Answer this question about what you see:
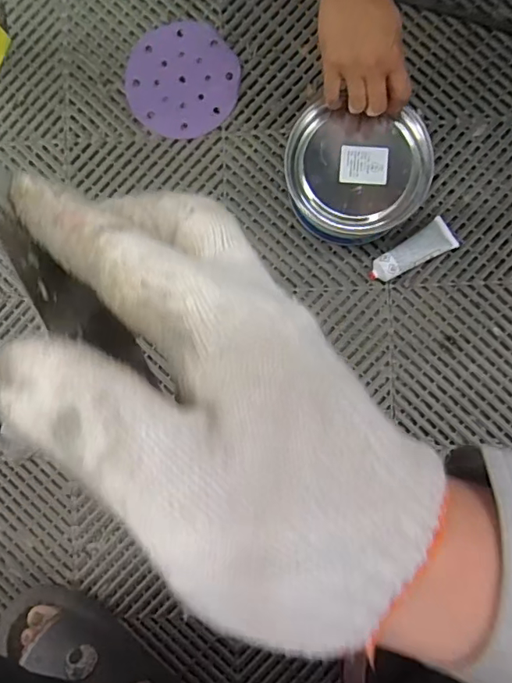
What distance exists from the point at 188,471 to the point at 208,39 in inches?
25.11

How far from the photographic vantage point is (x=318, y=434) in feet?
0.40

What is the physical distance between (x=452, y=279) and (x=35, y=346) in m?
0.57

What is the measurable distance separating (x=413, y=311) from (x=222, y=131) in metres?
0.32

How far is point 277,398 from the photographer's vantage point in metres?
0.12

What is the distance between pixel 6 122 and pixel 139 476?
2.154ft

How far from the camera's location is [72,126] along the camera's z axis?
0.63 m

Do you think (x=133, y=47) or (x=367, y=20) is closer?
(x=367, y=20)

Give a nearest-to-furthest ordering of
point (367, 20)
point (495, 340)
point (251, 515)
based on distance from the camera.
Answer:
point (251, 515), point (367, 20), point (495, 340)

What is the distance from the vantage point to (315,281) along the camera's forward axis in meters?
0.62

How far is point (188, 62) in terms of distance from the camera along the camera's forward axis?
2.023 ft

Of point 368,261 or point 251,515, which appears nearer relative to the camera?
point 251,515

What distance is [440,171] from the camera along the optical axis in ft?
2.00

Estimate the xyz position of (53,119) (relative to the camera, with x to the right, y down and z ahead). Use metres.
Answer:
(-0.249, -0.273, 0.626)

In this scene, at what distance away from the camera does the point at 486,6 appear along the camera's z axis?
58.9 cm

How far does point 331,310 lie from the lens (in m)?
0.62

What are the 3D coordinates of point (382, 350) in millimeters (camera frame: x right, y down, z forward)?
(153, 12, 613)

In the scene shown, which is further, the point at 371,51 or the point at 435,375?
the point at 435,375

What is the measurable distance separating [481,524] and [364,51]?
17.94 inches

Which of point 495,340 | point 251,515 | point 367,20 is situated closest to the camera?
point 251,515

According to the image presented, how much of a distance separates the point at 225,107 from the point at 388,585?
0.61 meters

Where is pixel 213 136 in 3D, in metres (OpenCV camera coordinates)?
(-0.052, -0.252, 0.625)

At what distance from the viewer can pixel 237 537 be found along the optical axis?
106 millimetres
